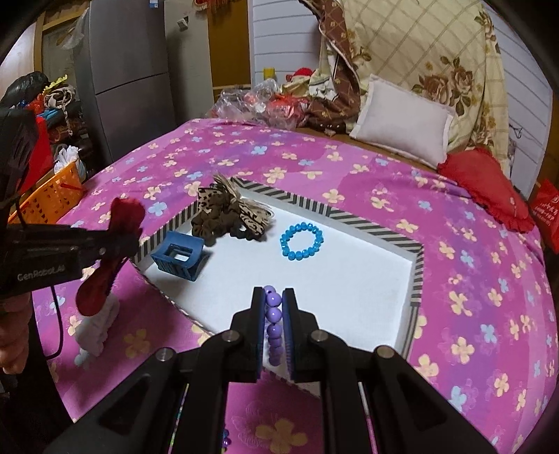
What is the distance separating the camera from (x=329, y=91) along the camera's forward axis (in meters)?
0.753

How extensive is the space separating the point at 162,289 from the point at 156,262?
0.118 ft

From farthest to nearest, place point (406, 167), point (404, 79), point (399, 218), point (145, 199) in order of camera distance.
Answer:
point (404, 79)
point (406, 167)
point (145, 199)
point (399, 218)

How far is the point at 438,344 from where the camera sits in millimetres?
174

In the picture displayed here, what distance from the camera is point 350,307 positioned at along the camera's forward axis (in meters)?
0.224

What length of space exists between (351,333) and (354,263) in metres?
0.099

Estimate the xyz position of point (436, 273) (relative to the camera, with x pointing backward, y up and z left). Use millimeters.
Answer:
(-249, -52, -253)

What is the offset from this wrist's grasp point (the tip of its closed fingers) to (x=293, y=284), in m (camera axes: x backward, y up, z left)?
(-0.122, -0.018, -0.027)

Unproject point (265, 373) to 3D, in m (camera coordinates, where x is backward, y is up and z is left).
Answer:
(-0.178, -0.130, 0.005)

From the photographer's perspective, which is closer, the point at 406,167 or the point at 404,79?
the point at 406,167

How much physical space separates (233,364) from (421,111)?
1.010 m

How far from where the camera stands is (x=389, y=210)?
35.8cm

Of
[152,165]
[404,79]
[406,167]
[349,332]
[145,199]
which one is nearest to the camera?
[349,332]

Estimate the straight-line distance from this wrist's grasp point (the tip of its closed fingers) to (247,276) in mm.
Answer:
136

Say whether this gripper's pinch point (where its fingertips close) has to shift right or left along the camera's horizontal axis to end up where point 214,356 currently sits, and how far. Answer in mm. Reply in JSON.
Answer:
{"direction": "left", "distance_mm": 21}

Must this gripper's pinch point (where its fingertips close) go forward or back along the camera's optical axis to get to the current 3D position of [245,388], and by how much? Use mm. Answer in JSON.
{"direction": "forward", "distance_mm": 38}

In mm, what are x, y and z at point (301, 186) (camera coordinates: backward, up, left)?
(-400, 101, -61)

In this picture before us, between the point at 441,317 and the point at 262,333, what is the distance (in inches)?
10.28

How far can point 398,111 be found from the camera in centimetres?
63.9

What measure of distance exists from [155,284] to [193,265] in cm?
6.7

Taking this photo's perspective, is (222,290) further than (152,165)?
No

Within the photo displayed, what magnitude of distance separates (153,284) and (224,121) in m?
0.771

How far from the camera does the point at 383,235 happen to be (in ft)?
0.895

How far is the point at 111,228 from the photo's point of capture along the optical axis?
0.476 feet

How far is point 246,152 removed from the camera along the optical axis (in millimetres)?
549

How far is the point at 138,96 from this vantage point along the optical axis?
922 mm
